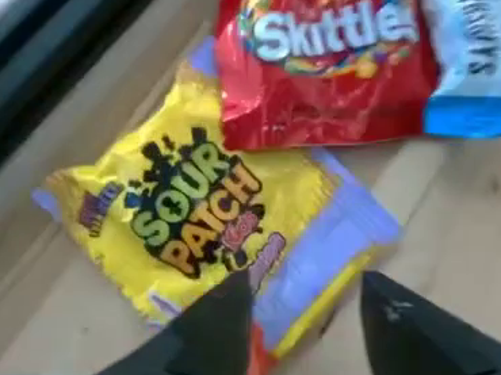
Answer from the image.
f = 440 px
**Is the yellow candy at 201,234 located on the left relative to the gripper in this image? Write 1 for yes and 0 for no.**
1

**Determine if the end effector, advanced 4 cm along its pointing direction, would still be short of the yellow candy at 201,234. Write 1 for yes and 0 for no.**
0

